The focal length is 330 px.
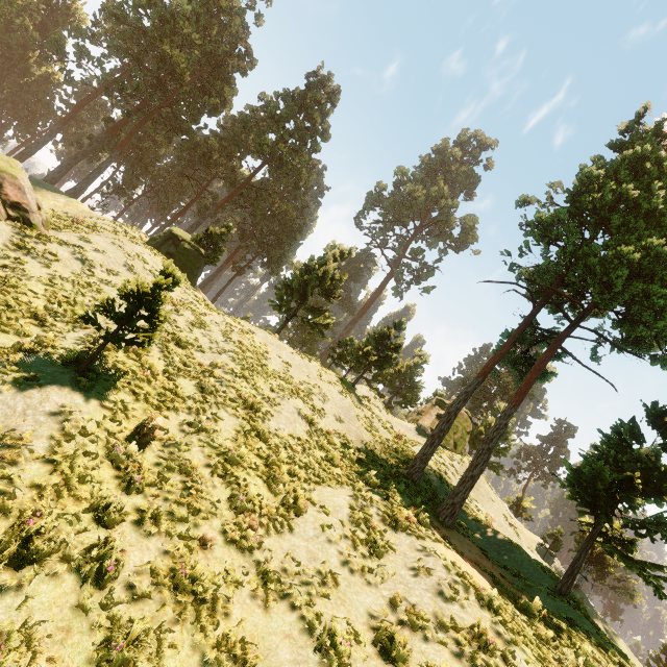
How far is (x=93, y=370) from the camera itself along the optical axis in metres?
8.89

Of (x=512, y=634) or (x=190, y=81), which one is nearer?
(x=512, y=634)

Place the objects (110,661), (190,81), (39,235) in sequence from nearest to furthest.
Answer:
(110,661)
(39,235)
(190,81)

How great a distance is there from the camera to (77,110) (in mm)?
47781

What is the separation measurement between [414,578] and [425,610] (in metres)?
0.92

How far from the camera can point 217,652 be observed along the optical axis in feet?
17.2

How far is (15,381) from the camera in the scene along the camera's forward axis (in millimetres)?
7391

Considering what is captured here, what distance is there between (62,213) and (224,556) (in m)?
36.1

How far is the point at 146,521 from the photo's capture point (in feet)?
20.7

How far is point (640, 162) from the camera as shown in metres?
16.6

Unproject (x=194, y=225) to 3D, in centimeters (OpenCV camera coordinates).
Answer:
(-1630, -1263, 3906)

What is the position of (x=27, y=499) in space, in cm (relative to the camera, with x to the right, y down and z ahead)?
(-504, 274, 550)

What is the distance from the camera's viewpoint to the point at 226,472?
337 inches

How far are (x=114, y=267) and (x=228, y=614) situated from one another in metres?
16.5

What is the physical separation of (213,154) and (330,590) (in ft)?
165

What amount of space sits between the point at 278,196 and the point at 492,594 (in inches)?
2120

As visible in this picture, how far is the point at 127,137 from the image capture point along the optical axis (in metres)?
38.6

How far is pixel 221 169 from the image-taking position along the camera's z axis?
44.4 metres

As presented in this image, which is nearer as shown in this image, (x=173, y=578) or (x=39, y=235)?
(x=173, y=578)

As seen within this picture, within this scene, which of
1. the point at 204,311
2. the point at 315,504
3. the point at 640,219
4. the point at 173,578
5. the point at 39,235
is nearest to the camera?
the point at 173,578

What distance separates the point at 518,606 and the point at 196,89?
181 ft

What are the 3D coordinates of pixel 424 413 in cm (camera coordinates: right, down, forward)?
(799, 699, 2922)

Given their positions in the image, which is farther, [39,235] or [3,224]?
[39,235]
